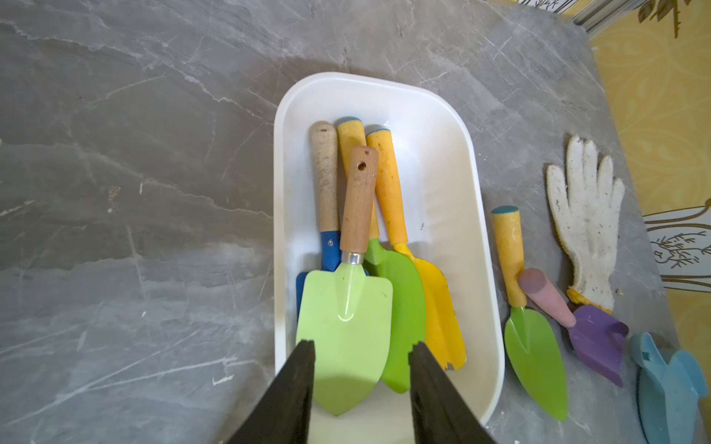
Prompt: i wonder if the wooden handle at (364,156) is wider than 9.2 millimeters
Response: yes

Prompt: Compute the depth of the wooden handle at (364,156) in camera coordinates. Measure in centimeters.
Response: The camera is 19.3 centimeters from the wooden handle at (364,156).

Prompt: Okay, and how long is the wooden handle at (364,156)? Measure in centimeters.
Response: I'd guess 7.8 centimeters.

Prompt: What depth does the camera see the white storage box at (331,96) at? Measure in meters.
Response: The camera is 0.196 meters from the white storage box at (331,96).

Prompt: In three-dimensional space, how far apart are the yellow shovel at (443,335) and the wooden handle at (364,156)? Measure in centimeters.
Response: The distance is about 15.1 centimeters.

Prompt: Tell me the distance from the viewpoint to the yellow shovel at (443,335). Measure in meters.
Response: Close to 0.204 meters.

